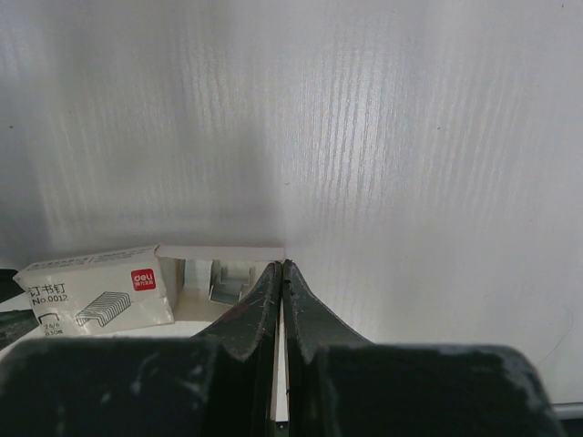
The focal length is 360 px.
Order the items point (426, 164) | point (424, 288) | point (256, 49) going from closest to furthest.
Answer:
point (256, 49), point (426, 164), point (424, 288)

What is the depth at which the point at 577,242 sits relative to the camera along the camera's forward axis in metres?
0.168

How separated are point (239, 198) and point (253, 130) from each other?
0.028 m

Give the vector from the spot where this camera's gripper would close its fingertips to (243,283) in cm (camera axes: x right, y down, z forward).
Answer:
(-1.7, 0.6, 0.2)

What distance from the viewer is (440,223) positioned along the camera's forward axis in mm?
158

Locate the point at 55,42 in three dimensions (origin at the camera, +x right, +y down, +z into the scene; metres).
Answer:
(-0.081, -0.062, 0.121)

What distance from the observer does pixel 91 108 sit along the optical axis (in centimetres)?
13.0

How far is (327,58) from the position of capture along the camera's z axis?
13.0 cm

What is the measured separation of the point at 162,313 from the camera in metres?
0.144

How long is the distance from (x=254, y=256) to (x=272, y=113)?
0.058 metres

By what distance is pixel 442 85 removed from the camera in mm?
137

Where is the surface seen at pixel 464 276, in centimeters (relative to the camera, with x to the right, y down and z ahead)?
(8.3, 2.6, 17.0)

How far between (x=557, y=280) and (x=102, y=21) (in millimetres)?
226

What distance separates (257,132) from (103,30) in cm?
6.2

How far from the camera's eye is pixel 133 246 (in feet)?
0.494

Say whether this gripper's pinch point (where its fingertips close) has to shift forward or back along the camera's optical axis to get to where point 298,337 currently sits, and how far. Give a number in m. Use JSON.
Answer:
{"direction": "back", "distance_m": 0.073}

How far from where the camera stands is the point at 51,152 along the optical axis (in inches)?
5.28

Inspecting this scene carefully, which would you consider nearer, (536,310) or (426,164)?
(426,164)

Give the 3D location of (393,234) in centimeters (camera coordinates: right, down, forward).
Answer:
(4.5, 0.6, 15.8)

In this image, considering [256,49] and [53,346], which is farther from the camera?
[256,49]

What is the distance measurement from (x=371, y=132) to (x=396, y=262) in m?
0.061

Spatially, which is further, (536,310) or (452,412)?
(536,310)

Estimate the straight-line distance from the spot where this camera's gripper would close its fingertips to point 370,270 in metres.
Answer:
0.043

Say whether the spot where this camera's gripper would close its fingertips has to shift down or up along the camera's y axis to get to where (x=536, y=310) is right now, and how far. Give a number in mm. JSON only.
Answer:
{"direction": "down", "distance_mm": 26}

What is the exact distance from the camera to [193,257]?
14.7 cm

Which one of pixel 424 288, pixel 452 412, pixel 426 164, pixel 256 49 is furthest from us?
pixel 424 288

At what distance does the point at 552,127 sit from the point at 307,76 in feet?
0.342
